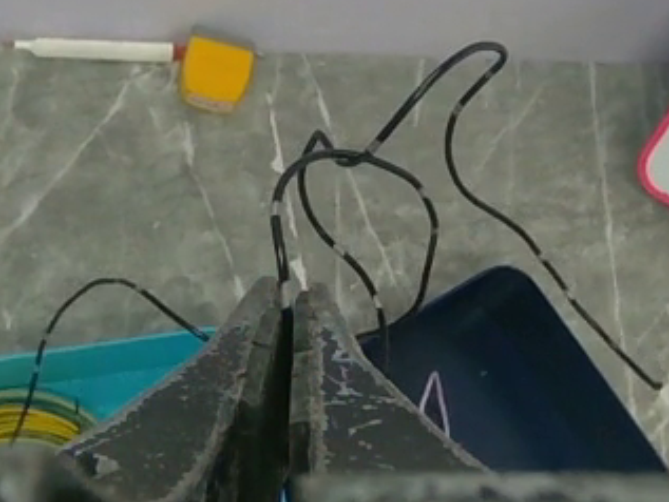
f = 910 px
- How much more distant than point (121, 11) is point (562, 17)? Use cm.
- About 9.8 cm.
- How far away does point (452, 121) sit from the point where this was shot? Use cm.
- About 64.8 cm.
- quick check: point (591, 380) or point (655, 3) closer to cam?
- Point (591, 380).
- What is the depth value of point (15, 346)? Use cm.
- About 48.9 cm.
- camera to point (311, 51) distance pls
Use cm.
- About 63.9 cm.
